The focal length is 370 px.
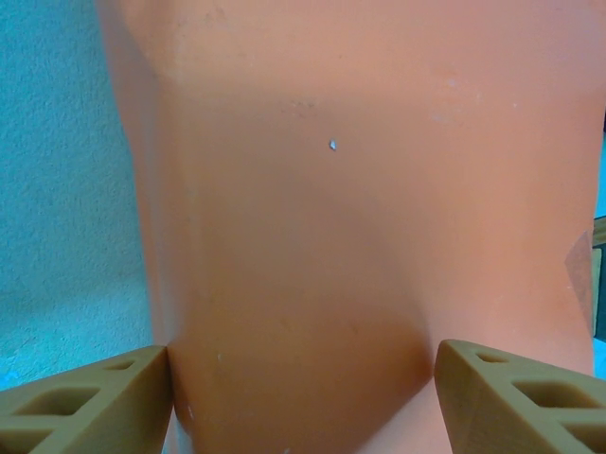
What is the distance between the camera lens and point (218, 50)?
0.243ft

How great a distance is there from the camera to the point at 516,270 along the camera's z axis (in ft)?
0.38

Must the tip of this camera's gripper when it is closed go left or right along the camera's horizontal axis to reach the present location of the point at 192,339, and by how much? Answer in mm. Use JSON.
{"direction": "left", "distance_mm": 23}

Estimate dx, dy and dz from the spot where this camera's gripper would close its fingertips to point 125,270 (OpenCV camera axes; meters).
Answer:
(-0.059, -0.019, 0.029)

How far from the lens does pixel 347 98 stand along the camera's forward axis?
8.6 cm

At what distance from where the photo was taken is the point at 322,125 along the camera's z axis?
8.2 centimetres

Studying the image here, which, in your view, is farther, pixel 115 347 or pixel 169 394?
pixel 115 347

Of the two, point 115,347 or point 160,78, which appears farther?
point 115,347

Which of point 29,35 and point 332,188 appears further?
point 29,35

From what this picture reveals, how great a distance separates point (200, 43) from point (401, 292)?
0.07 metres

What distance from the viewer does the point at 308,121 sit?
0.264 feet

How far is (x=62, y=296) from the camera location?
0.375 ft

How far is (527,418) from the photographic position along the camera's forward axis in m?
0.06

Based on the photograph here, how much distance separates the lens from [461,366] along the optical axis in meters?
0.08

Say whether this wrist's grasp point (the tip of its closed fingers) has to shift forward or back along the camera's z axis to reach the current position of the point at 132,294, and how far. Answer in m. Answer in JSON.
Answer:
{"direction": "forward", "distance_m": 0.031}

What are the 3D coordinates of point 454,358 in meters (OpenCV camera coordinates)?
(0.035, 0.031, 0.084)

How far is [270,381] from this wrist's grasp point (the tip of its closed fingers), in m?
0.02

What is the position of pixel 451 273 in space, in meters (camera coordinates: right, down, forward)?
(0.041, 0.013, 0.099)

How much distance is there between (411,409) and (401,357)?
14 millimetres

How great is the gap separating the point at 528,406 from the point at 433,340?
0.114 ft

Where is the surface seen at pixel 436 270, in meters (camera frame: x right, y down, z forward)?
(0.036, 0.012, 0.096)

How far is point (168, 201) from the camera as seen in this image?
0.07 metres

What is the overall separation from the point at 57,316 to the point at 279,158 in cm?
9.1

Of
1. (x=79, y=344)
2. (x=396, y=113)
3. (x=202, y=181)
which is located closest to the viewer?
(x=202, y=181)

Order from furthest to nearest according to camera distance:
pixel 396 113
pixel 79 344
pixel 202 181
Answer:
pixel 79 344
pixel 396 113
pixel 202 181

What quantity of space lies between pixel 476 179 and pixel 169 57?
0.09 metres

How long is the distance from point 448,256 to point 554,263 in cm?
5.5
